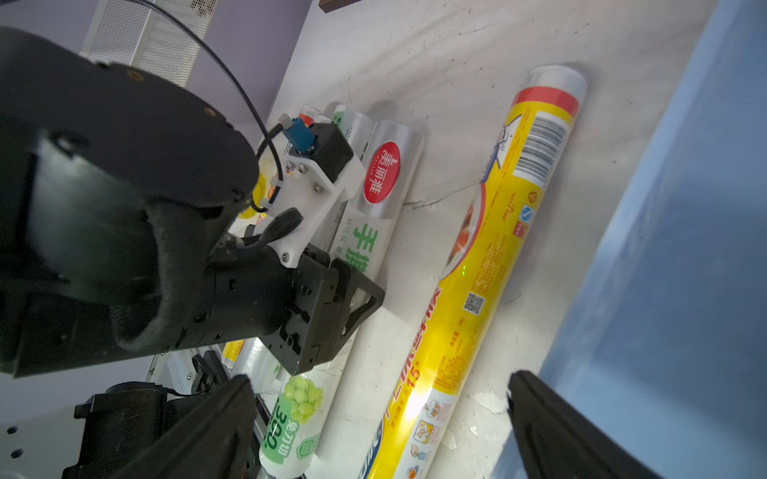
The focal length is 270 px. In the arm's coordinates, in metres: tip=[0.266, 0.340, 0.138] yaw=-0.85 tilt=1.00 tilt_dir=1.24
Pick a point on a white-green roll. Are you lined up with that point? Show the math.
White-green roll: pixel (375, 195)
Where the gripper would land if lowered straight down: (488, 365)
Offset right in the picture: about -0.073 m
Offset up in the picture: about 0.132 m
Picture right, in the arm's axes = (cos(yaw), sin(yaw)) = (cos(-0.85), sin(-0.85)) = (0.660, -0.751)
Picture up, in the arm's axes = (-sin(yaw), cos(yaw)) = (0.751, 0.660)
Move = offset right * picture right + offset up * picture up = -0.073 * (0.660, -0.751) + 0.132 * (0.751, 0.660) = (0.051, 0.142) m
Target = tip + move = (0.266, 0.340) + (0.051, 0.142) = (0.317, 0.482) m
Length of the move = sqrt(0.051^2 + 0.142^2) = 0.151 m
Lined up (within 0.02 m)? 0.151 >= 0.02, so no
